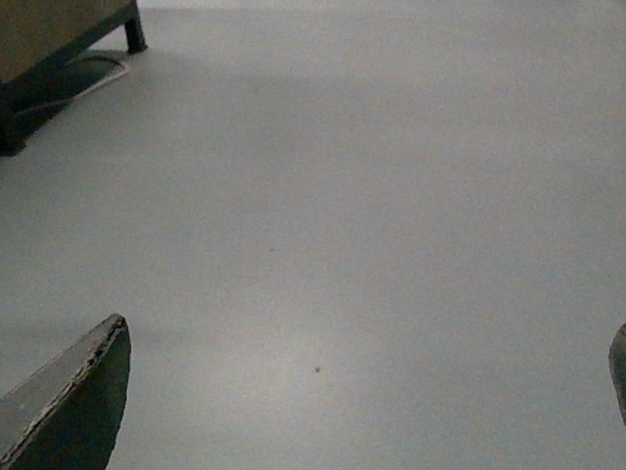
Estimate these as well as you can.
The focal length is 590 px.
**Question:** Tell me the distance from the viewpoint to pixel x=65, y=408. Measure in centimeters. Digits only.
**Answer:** 7.8

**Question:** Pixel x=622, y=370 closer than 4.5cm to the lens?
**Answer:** No.

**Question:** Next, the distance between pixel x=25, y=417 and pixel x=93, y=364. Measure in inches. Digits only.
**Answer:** 0.5

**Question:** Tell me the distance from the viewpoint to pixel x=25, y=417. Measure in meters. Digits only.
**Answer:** 0.074

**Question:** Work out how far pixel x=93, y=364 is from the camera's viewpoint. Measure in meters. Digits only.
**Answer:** 0.085

